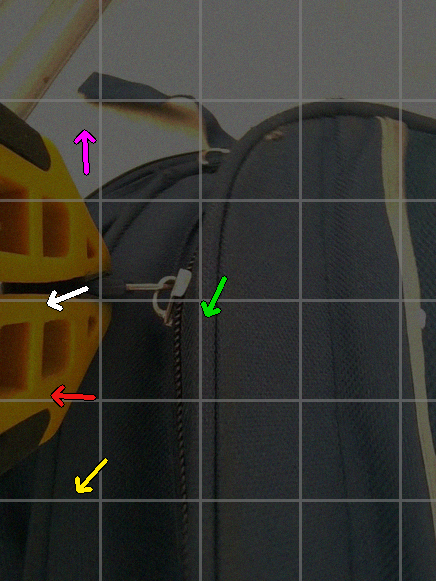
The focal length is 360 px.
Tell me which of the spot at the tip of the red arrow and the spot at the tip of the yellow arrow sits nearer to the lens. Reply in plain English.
That's the spot at the tip of the red arrow.

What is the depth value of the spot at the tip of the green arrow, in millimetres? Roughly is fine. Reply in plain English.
Depth: 101mm.

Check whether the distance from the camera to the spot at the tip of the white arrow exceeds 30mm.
yes

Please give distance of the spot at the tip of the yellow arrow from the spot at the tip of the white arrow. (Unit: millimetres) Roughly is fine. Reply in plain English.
93mm or so.

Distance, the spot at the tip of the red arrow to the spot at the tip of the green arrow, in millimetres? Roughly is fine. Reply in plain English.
Estimated: 47mm.

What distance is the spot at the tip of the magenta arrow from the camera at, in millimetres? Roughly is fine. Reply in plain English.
Around 222mm.

